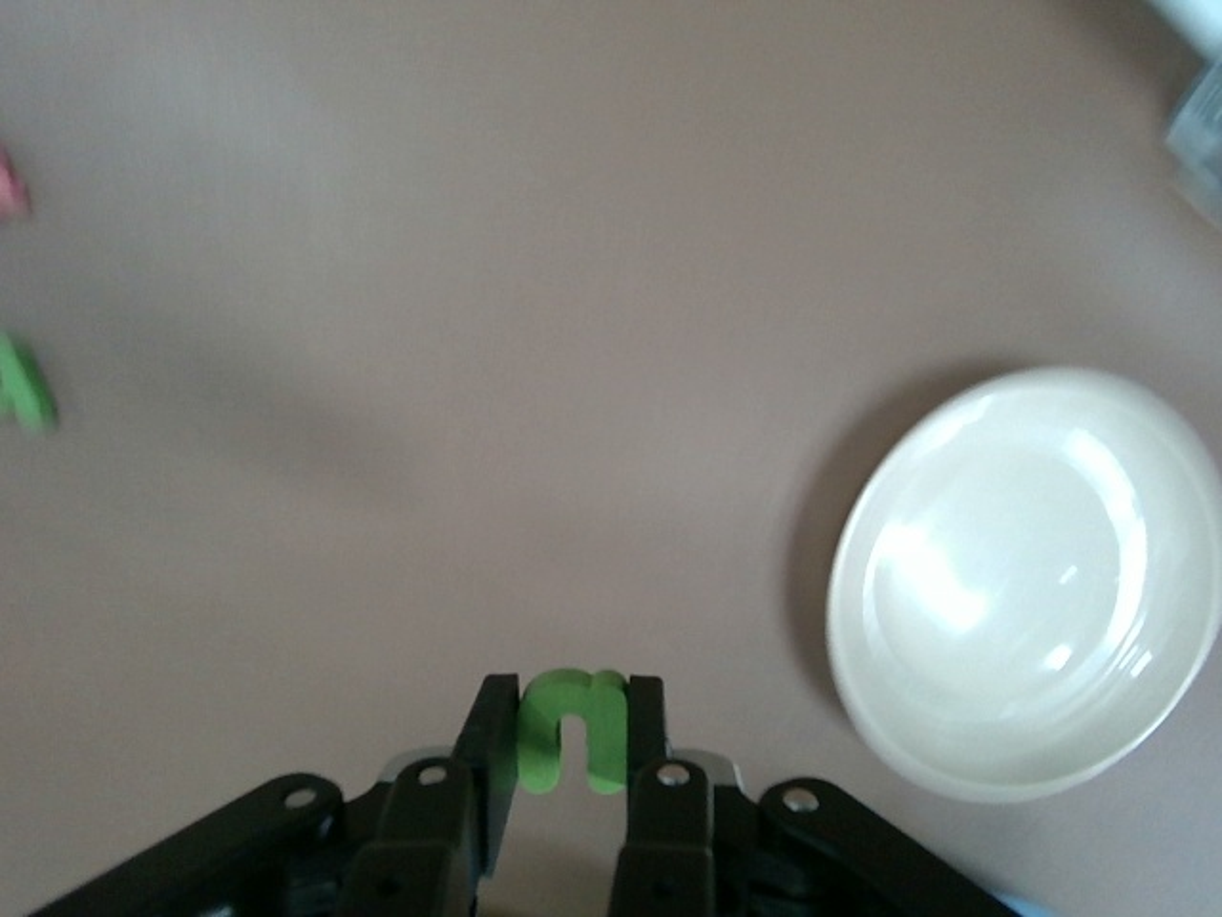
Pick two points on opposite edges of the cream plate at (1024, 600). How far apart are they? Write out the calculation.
Physical span ~ 20.6 cm
Edge pixels: (1024, 373), (1024, 797)
Span in the image = 797 - 373 = 424 px
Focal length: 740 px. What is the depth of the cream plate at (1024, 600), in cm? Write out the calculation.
Distance = focal length * physical span / span in the image = 740 * 20.6 / 424 = 36.0 cm
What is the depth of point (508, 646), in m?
0.33
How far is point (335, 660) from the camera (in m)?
0.32
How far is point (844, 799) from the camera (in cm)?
11.2
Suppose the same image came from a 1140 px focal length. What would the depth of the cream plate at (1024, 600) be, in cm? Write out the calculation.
Distance = focal length * physical span / span in the image = 1140 * 20.6 / 424 = 55.4 cm
